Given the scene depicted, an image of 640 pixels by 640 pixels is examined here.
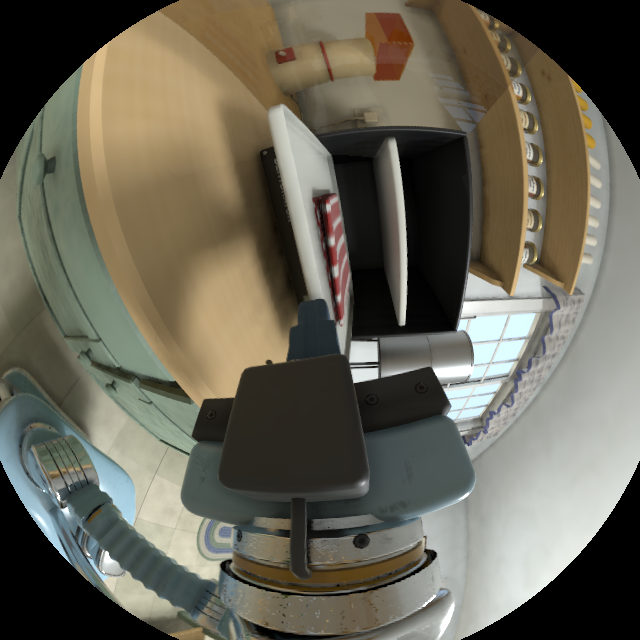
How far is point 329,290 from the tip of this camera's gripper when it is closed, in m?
0.090

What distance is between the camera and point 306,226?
0.133m

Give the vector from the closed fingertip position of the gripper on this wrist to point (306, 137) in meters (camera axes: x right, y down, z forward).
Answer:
(-0.011, -0.197, 0.011)

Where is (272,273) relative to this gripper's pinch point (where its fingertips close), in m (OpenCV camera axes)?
(-0.060, -0.059, 0.113)

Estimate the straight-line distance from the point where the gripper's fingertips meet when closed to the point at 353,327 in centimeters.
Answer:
25.3

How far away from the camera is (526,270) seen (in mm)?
549

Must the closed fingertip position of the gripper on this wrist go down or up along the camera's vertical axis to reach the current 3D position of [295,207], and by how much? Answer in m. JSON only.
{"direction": "up", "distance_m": 0.071}

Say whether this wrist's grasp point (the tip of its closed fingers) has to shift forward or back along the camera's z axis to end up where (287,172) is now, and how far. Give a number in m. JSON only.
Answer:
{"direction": "back", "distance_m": 0.047}

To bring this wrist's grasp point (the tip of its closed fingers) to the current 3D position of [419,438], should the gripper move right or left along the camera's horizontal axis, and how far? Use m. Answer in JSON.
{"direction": "right", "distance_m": 0.032}

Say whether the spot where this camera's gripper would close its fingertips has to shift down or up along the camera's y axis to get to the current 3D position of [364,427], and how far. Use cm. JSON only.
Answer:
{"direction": "down", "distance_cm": 3.6}

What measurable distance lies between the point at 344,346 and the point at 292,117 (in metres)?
0.316

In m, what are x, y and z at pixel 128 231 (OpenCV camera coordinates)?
(-0.110, -0.051, 0.078)

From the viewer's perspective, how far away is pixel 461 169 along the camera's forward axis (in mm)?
196

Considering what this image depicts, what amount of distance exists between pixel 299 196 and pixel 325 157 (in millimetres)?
270

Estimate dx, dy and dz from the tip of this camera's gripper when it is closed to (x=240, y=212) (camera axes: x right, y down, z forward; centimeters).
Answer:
(-8.2, -11.2, 3.6)

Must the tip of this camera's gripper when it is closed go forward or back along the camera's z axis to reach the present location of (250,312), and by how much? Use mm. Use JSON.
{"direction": "forward", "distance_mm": 57}

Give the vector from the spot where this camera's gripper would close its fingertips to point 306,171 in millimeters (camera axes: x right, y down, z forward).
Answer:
(-10, -141, 11)

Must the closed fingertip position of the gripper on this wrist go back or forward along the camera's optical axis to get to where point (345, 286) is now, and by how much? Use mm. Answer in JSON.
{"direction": "forward", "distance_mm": 156}

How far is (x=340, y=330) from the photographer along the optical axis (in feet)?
1.013

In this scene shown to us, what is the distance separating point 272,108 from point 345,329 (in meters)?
0.331
